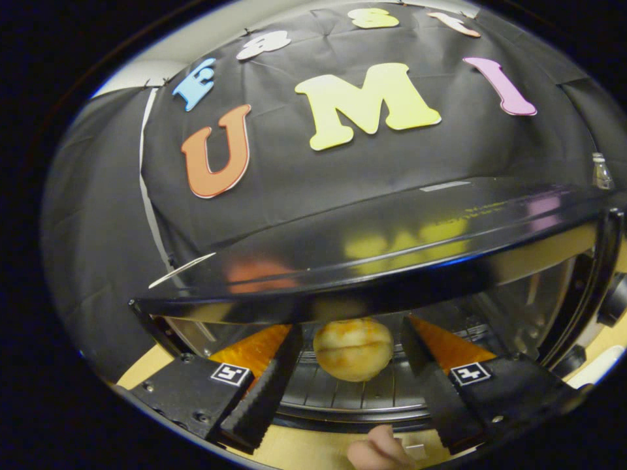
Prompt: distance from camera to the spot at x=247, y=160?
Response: About 23.1 inches

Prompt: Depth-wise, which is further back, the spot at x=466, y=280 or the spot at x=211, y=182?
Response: The spot at x=211, y=182

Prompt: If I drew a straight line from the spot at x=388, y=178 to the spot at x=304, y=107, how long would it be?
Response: About 13.8 inches

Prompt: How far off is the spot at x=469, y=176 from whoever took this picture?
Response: About 15.9 inches

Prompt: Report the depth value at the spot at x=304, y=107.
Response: About 20.2 inches

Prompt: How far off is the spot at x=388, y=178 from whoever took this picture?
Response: About 19.0 inches

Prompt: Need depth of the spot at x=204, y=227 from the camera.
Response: About 26.8 inches

